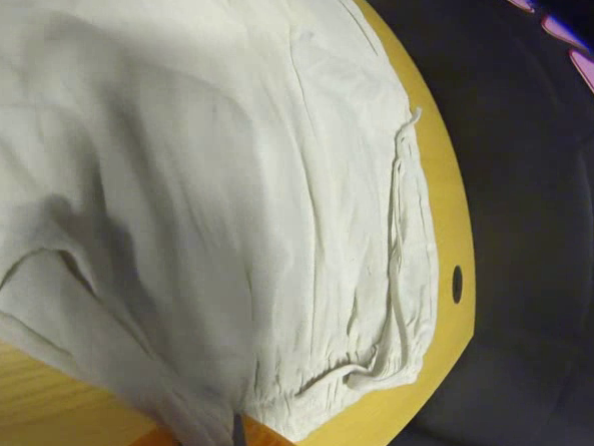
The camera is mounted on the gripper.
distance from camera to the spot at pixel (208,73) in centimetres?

15.4

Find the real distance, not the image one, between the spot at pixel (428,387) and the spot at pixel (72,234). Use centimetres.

43.5

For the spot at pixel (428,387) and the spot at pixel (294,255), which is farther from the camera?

spot at pixel (428,387)

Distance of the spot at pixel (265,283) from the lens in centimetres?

15.5

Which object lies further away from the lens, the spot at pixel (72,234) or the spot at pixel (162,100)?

spot at pixel (162,100)

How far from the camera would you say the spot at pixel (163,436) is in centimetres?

8.9

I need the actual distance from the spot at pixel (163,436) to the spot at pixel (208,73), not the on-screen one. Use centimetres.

19.8

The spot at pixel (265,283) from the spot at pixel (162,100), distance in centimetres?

11.2

